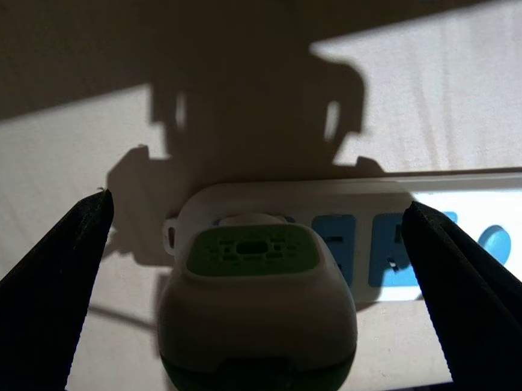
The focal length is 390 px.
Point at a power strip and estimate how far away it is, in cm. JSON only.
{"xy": [502, 239], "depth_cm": 16.1}
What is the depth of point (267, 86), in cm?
17.0
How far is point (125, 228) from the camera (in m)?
0.197
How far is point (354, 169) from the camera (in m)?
0.182
